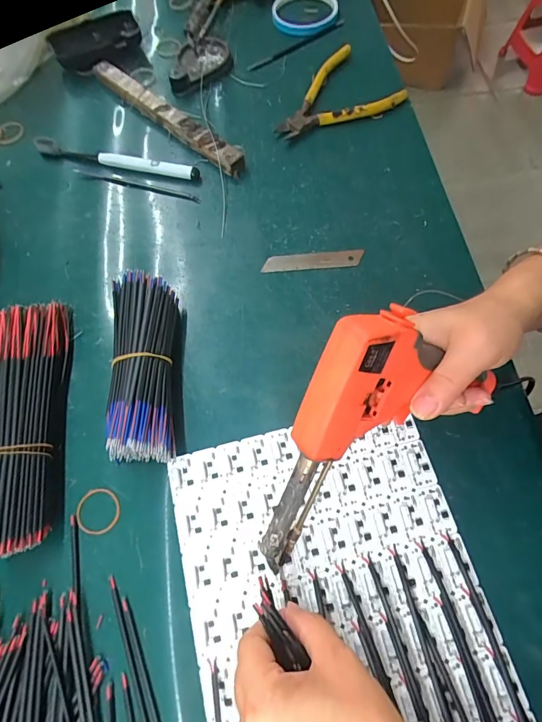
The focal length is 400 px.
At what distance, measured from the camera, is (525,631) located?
268mm

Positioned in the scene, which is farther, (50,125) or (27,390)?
(50,125)

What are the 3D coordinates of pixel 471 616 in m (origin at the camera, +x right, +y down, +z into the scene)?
(0.135, 0.172, 0.272)

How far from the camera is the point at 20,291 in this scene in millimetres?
392

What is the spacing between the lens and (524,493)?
301mm

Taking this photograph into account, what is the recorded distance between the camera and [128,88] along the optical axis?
17.42 inches

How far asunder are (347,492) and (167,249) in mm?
273

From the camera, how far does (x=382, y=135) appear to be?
17.25 inches

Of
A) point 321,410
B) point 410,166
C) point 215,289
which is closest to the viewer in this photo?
point 321,410

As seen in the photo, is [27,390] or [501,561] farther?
[27,390]

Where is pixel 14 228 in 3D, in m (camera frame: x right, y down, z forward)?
(-0.257, -0.133, 0.406)

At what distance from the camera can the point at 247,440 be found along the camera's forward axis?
323 millimetres

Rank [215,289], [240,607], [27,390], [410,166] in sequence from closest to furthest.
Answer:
[240,607] → [27,390] → [215,289] → [410,166]

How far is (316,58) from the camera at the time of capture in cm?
48.1

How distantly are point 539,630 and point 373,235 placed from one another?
0.333 metres

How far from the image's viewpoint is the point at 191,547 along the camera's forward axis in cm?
29.6

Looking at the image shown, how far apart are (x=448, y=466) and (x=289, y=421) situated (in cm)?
12.7

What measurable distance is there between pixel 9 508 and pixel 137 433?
0.100m

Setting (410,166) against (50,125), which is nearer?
(410,166)

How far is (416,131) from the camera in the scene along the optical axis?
1.460 ft

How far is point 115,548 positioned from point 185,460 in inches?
3.13

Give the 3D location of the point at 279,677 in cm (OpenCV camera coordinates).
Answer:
(0.4, 16.1, 20.5)

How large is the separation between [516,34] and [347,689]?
2474 millimetres
